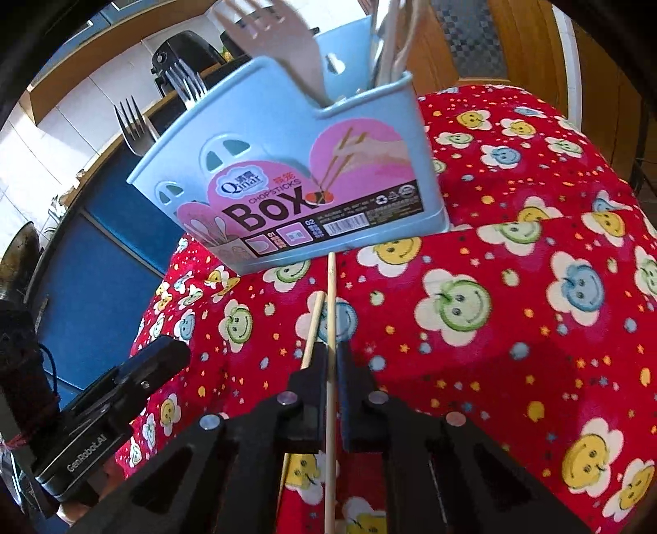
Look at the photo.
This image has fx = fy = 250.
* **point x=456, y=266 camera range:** 12.1 cm
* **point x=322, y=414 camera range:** 7.6 cm
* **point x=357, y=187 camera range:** 12.6 cm
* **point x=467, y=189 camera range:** 16.3 cm
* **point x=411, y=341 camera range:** 12.2 cm
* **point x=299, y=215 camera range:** 14.5 cm
